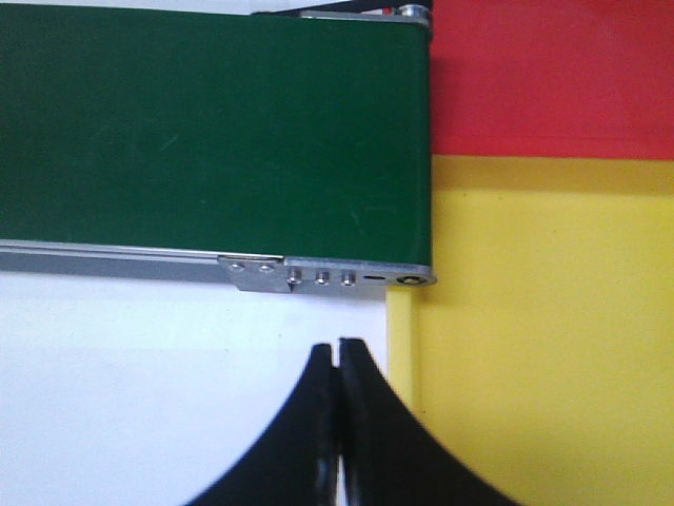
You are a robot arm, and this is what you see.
How far is the yellow tray at (548, 337) from where the picture was taken in mm? Reply in plain English. Somewhere near 320 mm.
Which is nearer to the camera, would you say: the point at (80, 487) or the point at (607, 106)? Reply in plain English. It looks like the point at (80, 487) is nearer.
i need the depth for the red tray at (552, 78)
Measure in mm. Reply in plain English. 379 mm from the camera.
For this image, determine the depth of the point at (382, 277). Measure in mm. Reply in plain English. Looks like 274 mm.
Estimate how far from the lens the point at (349, 409) is. Measure in mm. Reply in plain English. Roughly 86 mm.
Work out how far the point at (262, 118) is from the camera's viewpoint. Measure in mm. Reply in plain English. It's 290 mm away.
The point at (31, 230) or the point at (480, 225), which one's closer? Reply in plain English. The point at (31, 230).
